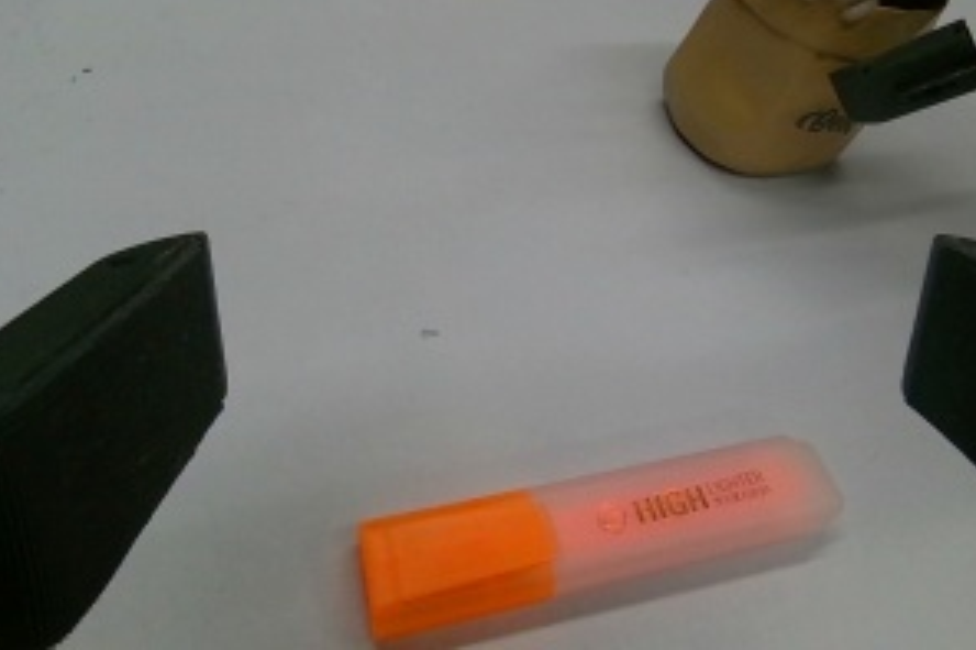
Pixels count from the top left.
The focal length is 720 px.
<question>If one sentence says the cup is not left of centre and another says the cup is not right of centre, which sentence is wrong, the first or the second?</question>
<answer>the second</answer>
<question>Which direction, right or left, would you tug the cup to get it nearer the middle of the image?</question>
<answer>left</answer>
